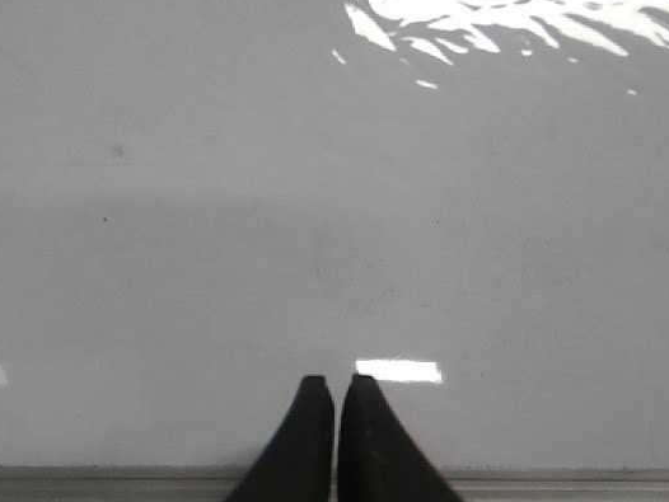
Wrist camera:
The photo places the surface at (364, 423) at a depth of 93 mm.
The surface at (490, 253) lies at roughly 156 mm from the camera.
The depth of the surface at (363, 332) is 153 mm.
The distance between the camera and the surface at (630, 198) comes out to 165 mm.
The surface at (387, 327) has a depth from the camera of 153 mm.
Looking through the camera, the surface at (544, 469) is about 150 mm away.
